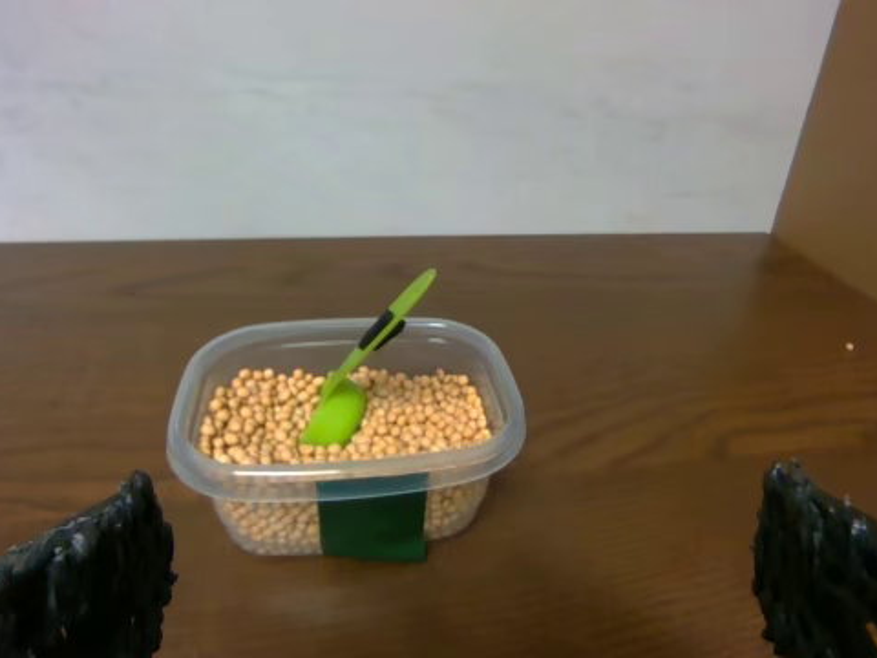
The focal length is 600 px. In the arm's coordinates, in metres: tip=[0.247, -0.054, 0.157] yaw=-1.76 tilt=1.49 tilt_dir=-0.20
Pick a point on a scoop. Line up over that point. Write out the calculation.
Scoop: at (337, 419)
Going straight down, the gripper lands: below the image
Offset right in the image ≈ -0.055 m
Offset up in the image ≈ 0.176 m
Image right, in the arm's axes = (cos(yaw), sin(yaw)) = (cos(-1.76), sin(-1.76)) = (-0.188, -0.982)
Image up, in the arm's axes = (-sin(yaw), cos(yaw)) = (0.982, -0.188)
Move = offset right × image right + offset up × image up = -0.055 × (-0.188, -0.982) + 0.176 × (0.982, -0.188) = (0.183, 0.021) m
New position = tip + move = (0.247, -0.054) + (0.183, 0.021) = (0.430, -0.033) m
Distance to move = √(0.183² + 0.021²) = 0.184 m
Lined up before the move (within 0.02 m)? 0.184 ≥ 0.02, so no
